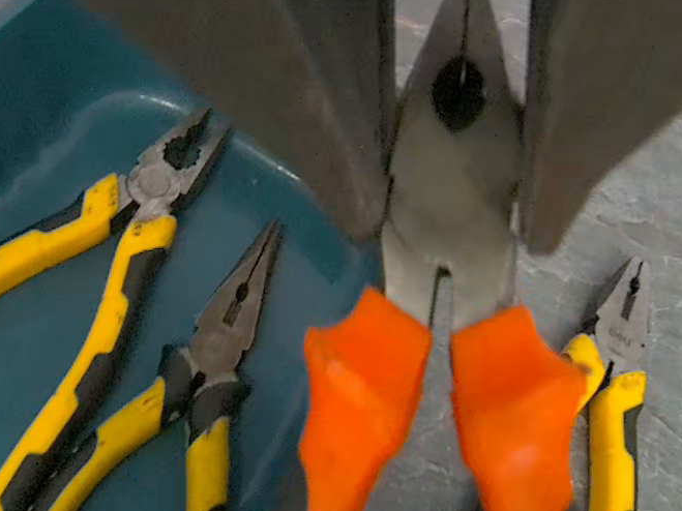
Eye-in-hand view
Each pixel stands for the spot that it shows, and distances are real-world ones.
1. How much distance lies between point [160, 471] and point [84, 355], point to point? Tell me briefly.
About 4.5 centimeters.
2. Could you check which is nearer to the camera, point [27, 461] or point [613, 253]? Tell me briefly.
That's point [27, 461].
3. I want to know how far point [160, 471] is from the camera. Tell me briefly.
Estimated at 23.4 centimeters.
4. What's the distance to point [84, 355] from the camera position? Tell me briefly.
It's roughly 23.7 centimeters from the lens.
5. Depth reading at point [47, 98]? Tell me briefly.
It's roughly 25.7 centimeters from the lens.
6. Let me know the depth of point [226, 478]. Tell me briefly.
Somewhere near 23.4 centimeters.
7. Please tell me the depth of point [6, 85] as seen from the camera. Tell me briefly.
23.4 centimeters or so.
